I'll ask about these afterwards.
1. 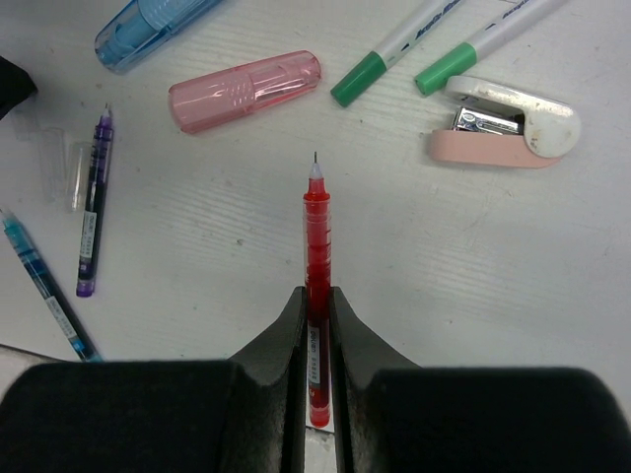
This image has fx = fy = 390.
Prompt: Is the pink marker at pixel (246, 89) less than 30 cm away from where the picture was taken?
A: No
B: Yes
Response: B

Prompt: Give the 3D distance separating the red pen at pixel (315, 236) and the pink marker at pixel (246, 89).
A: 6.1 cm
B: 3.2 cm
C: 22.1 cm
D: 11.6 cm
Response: D

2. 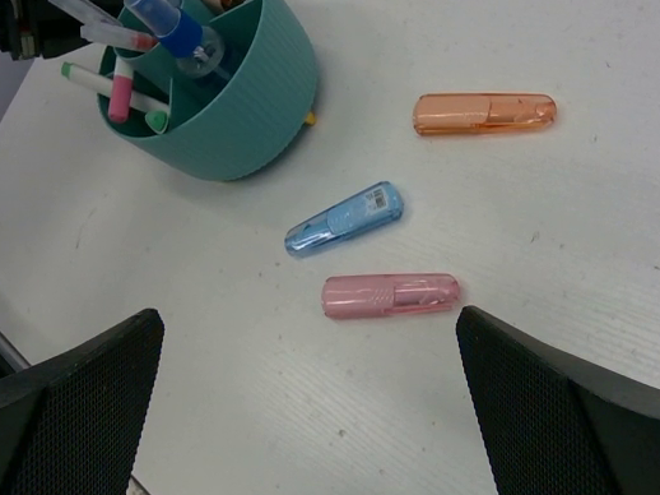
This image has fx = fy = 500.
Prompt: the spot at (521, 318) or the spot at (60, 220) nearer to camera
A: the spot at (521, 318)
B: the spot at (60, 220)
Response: A

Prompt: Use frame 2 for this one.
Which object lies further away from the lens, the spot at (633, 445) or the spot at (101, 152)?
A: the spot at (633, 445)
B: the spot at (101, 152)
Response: B

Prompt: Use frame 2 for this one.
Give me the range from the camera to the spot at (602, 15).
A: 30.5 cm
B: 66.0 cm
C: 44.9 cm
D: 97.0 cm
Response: A

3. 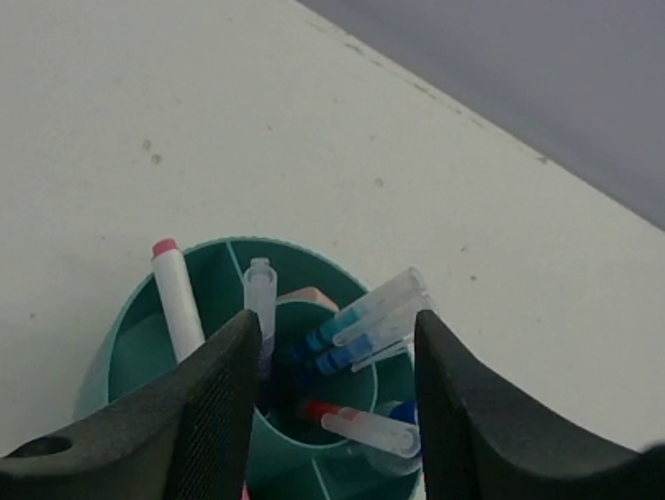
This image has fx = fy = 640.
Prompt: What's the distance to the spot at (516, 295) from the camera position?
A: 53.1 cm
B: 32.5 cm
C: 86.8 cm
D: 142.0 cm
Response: A

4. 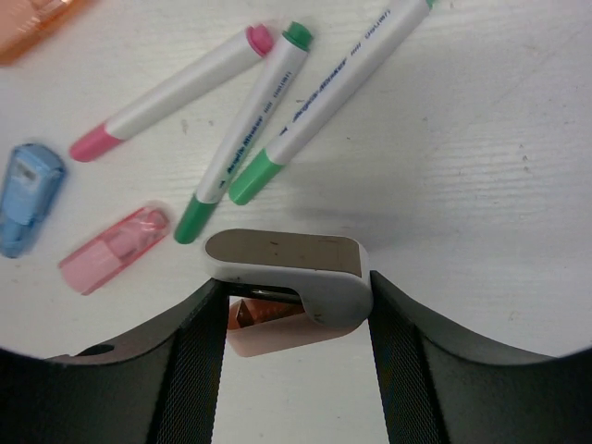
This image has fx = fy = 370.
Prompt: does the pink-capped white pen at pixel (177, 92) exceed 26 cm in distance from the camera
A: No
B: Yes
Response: A

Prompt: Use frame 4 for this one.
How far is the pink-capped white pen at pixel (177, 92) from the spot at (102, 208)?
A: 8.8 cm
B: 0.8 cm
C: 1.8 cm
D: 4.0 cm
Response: A

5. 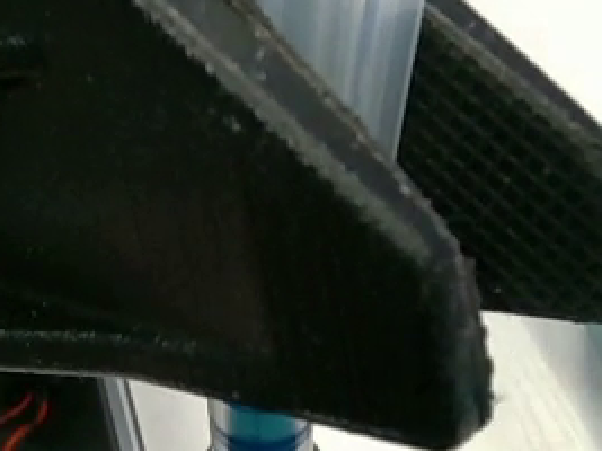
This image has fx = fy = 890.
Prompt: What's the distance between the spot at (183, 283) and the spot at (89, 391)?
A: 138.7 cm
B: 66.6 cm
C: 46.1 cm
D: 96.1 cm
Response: C

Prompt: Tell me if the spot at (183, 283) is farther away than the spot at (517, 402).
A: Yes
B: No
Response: B

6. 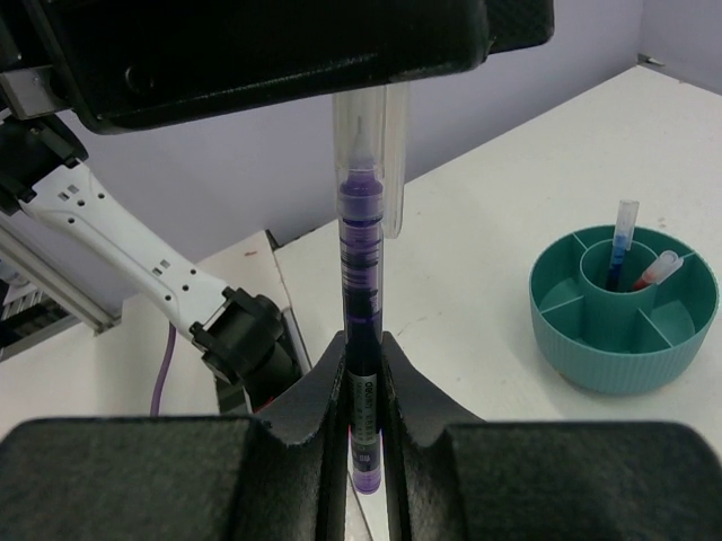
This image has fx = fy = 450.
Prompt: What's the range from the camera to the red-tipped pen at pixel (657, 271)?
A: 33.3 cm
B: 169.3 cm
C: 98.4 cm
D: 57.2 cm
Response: A

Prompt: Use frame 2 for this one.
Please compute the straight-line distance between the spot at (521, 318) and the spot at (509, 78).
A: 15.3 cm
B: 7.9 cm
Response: A

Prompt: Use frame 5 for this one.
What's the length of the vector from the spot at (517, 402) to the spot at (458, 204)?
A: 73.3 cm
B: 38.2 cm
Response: B

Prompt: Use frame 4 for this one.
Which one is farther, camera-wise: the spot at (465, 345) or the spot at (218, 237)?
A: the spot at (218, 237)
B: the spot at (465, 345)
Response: A

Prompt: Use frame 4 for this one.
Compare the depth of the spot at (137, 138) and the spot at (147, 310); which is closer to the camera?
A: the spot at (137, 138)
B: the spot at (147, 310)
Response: A

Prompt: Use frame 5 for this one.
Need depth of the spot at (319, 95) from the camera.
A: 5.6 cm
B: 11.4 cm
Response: A

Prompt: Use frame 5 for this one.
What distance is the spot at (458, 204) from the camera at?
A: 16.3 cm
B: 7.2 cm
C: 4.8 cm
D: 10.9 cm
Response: B

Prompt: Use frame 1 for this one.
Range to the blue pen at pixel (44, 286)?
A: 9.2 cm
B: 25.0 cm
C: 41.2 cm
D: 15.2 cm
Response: B

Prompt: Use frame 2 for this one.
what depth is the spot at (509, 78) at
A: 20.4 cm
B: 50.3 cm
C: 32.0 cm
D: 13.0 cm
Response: C

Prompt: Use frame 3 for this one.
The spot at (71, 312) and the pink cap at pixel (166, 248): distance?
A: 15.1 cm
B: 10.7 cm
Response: B

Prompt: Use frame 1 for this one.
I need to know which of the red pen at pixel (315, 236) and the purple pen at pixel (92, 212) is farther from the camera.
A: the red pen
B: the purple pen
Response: B

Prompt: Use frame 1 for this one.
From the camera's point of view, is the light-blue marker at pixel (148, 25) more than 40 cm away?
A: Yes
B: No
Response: B

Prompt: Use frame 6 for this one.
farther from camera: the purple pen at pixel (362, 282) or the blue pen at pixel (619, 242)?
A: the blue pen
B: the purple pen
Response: A

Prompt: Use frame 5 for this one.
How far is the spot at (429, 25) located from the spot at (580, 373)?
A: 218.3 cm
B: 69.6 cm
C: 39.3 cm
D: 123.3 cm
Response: C

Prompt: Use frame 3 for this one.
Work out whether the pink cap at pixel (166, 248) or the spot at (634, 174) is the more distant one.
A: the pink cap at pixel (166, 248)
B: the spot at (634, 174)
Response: B

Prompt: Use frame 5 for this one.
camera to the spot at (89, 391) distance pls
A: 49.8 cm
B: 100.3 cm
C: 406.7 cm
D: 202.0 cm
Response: A

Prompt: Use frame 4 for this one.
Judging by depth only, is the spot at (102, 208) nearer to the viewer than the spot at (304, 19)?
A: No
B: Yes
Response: A

